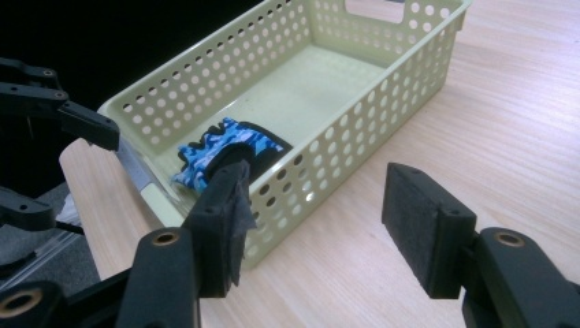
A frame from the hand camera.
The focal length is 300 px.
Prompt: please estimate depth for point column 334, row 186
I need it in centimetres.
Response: 25.2 cm

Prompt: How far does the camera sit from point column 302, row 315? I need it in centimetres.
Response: 20.4 cm

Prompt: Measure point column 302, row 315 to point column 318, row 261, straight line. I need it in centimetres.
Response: 3.9 cm

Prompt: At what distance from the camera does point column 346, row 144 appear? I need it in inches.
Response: 9.0 in

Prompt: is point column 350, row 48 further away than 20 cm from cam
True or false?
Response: true

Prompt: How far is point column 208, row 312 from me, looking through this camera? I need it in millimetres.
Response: 222 mm

